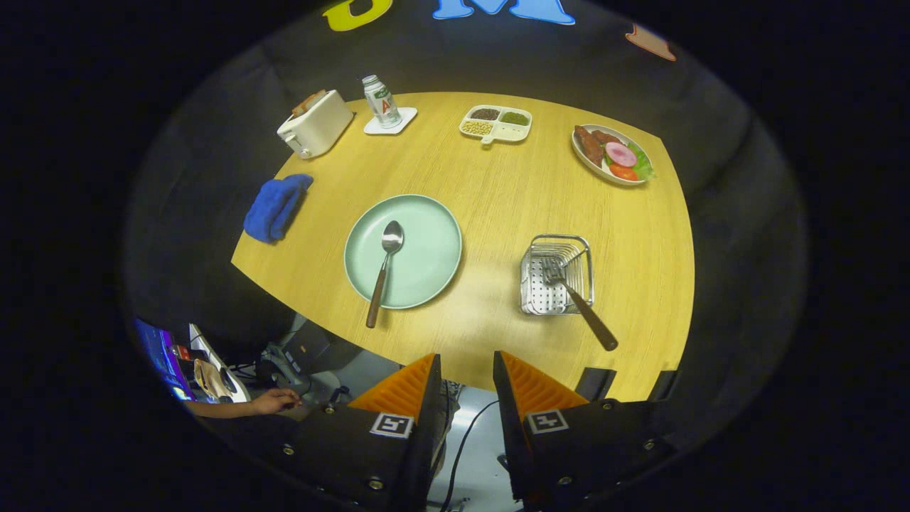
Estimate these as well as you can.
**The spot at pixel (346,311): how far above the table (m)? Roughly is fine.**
0.00 m

